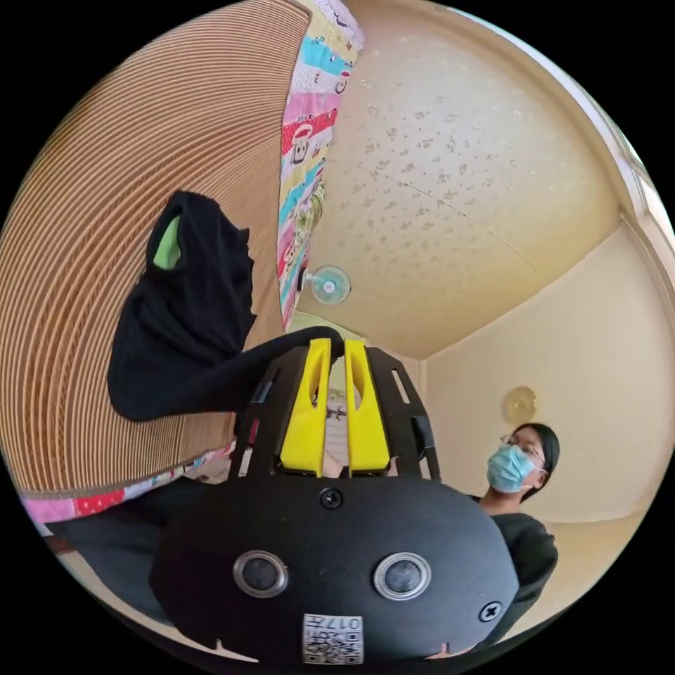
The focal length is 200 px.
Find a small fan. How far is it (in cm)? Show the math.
Position in the image: (329, 285)
Opposite edges: (326, 266), (326, 304)
Size in pixels = 304 − 266 = 38 px
Physical size ≈ 33.8 cm
Distance = focal length × physical size / size in pixels = 200 × 33.8 / 38 = 177.9 cm
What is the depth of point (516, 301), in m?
1.708
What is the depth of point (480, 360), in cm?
219.9
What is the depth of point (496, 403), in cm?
181.0
